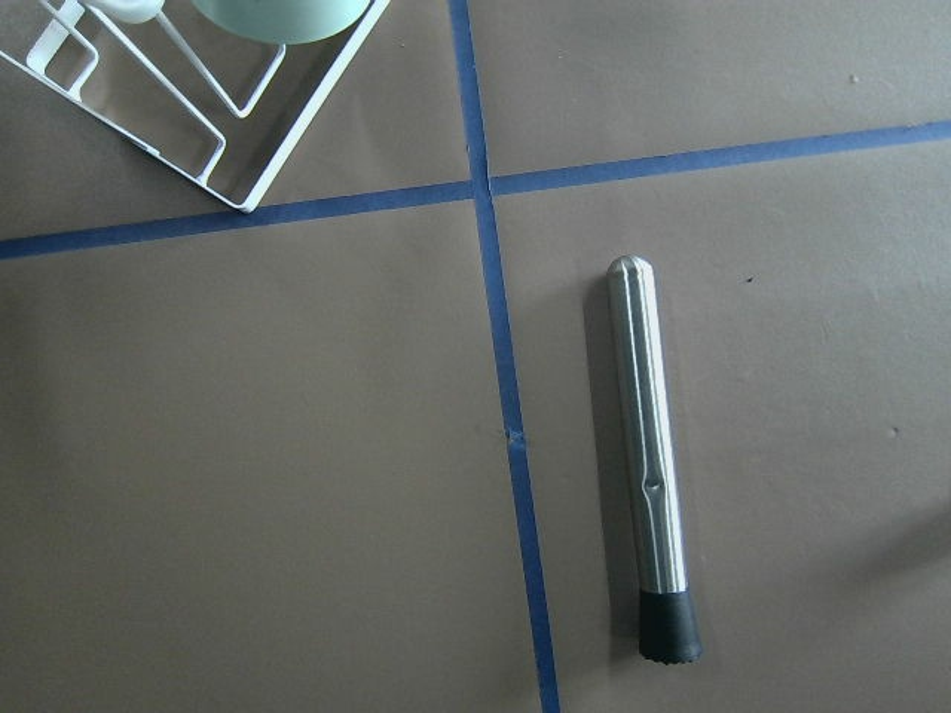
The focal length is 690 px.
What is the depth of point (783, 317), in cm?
37.1
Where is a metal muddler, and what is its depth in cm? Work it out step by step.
Pixel: (669, 623)
Endpoints: (620, 259), (672, 663)
Span in pixels = sqrt((672 - 620)**2 + (663 - 259)**2) = 407 px
Physical span ~ 20.8 cm
Depth = focal length * physical span / span in pixels = 690 * 20.8 / 407 = 35.3 cm
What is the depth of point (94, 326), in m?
0.358
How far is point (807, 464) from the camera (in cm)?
37.3
